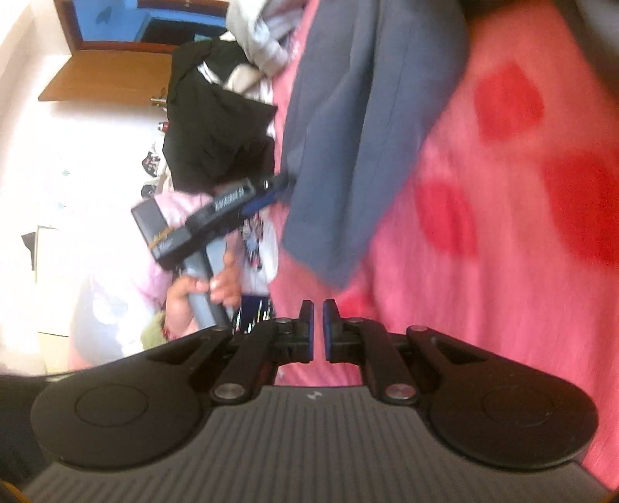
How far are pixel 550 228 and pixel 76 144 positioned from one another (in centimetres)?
266.0

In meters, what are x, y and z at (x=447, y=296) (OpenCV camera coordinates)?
(0.077, 0.030, 0.155)

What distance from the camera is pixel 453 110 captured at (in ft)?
0.482

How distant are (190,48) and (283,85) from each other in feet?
0.892

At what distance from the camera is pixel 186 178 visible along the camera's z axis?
49.1 cm

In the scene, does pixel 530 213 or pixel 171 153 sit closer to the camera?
pixel 530 213

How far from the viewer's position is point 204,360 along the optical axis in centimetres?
7.0

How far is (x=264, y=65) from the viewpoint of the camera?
406mm

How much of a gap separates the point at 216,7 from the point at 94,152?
4.657 feet

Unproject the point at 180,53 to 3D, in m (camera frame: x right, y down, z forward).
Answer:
(-0.286, -0.407, 0.471)

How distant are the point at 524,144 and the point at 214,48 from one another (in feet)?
1.824

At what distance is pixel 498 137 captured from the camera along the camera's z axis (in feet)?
0.404

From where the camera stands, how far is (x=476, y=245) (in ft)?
0.454

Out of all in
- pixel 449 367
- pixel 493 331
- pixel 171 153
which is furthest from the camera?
pixel 171 153

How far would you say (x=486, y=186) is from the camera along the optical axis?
133 mm

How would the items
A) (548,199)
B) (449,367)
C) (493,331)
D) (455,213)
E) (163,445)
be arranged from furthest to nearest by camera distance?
(455,213) → (493,331) → (548,199) → (449,367) → (163,445)

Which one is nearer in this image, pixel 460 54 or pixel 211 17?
pixel 460 54

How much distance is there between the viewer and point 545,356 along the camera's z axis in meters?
0.096

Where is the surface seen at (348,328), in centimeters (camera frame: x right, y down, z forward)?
(1.2, 3.0, 10.0)

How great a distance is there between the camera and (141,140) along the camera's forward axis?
1864 millimetres

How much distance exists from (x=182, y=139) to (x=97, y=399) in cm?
53.1

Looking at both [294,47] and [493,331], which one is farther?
[294,47]

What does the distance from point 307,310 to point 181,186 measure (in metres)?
0.465
